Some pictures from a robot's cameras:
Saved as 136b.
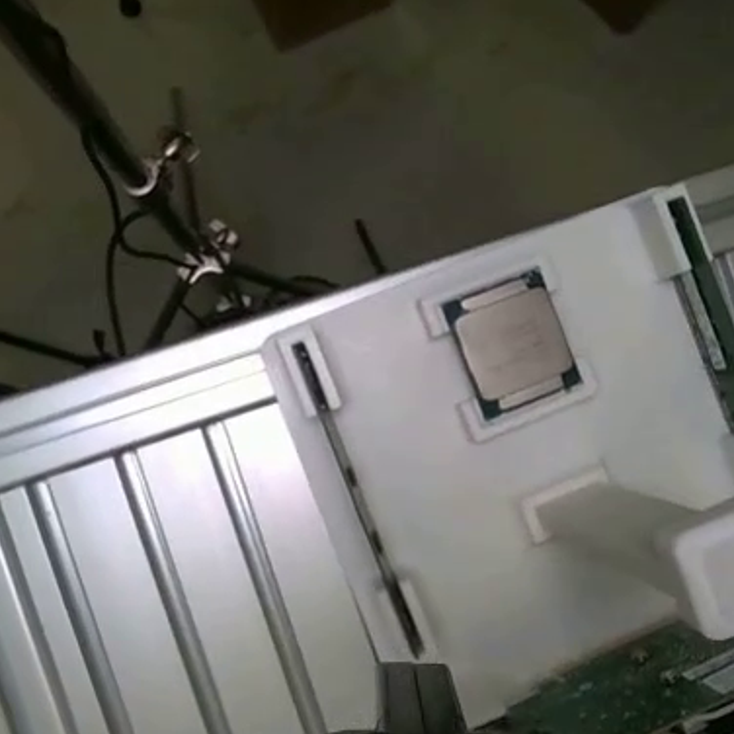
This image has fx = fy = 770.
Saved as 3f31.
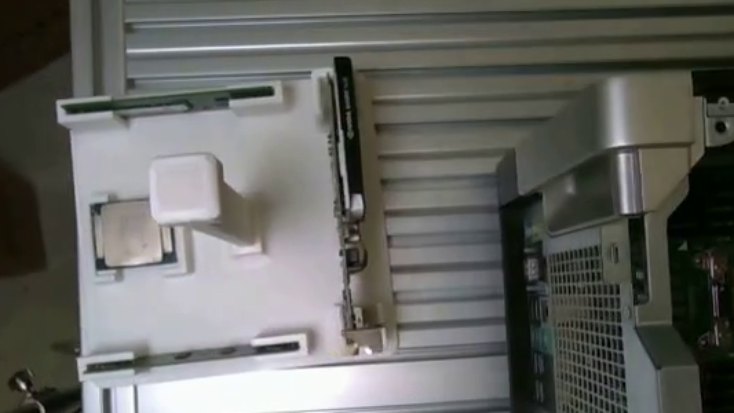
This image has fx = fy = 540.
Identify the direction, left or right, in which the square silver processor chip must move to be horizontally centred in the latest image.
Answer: Right
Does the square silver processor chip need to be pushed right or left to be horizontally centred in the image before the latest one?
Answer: Left
